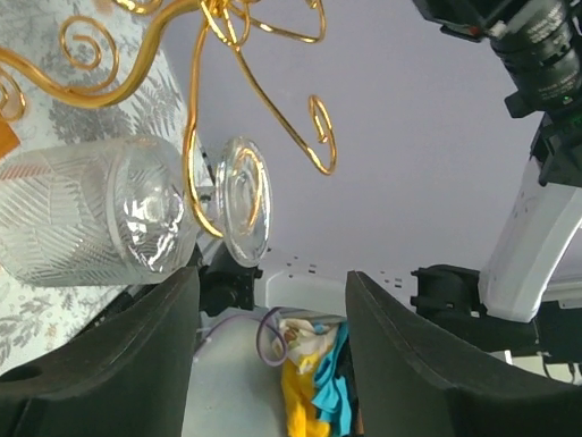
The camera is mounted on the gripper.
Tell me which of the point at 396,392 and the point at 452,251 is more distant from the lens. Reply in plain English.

I'd go with the point at 452,251.

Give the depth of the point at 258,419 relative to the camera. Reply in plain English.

Approximately 33.9 in.

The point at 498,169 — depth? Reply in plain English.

Its depth is about 31.9 in.

